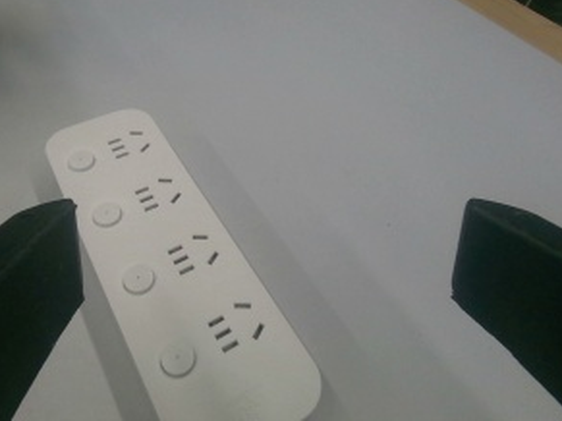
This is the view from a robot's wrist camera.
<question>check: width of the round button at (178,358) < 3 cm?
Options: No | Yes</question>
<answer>Yes</answer>
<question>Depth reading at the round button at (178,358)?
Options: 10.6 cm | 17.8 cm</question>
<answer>17.8 cm</answer>
